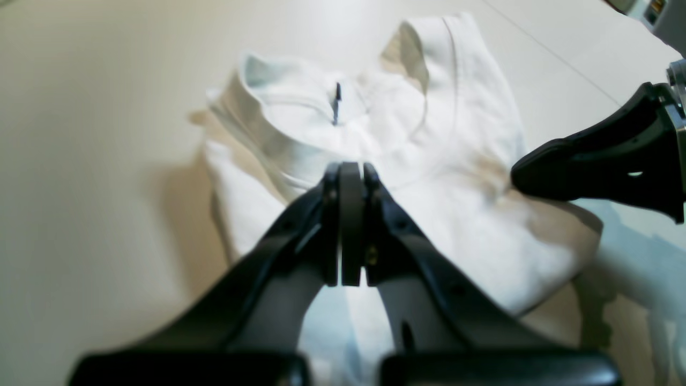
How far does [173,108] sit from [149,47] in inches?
3.31

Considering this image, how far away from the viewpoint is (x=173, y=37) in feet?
0.945

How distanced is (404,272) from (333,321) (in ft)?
0.387

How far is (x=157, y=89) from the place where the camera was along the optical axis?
0.259 m

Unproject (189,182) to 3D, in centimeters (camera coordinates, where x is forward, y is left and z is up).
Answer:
(21.9, 12.0, 1.0)

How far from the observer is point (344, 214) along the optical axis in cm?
10.0

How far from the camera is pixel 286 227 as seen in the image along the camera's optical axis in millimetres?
88

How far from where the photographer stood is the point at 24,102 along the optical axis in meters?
0.239

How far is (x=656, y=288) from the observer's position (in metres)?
0.199

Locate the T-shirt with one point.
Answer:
[455,134]

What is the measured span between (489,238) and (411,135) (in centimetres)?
9.6

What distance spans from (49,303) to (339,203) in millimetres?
209

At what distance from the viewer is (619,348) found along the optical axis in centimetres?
18.0

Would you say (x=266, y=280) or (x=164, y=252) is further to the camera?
(x=164, y=252)

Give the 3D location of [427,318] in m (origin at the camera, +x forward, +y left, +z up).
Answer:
(0.064, -0.017, -0.027)

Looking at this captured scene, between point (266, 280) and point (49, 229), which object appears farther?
point (49, 229)

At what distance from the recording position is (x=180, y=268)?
191 mm

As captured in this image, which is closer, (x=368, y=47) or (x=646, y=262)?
(x=646, y=262)
